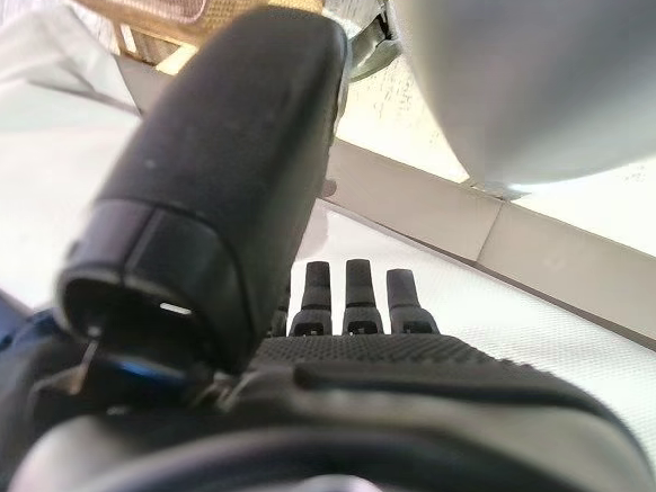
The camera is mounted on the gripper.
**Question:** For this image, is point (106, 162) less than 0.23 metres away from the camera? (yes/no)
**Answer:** No

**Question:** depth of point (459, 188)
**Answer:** Approx. 40.0 centimetres

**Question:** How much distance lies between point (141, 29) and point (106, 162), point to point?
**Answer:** Approx. 34.3 centimetres

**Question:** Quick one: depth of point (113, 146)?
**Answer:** Approx. 33.8 centimetres

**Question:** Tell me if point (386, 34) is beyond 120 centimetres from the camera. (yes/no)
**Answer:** No

